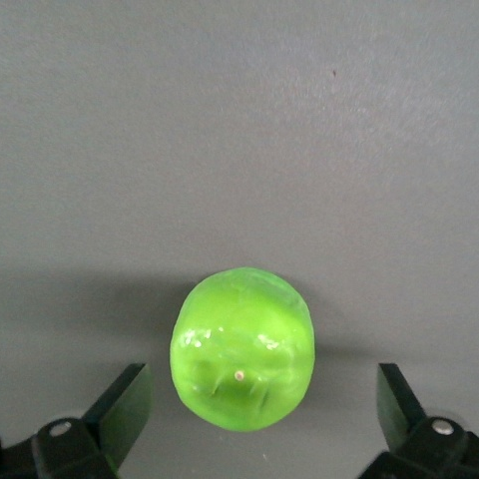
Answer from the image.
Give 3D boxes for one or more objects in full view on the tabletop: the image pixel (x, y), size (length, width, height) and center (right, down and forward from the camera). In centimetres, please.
1. green plastic apple: [242, 340]; [6.2, 6.1, 7.8]; [0.2, 4.7, 19.7] cm

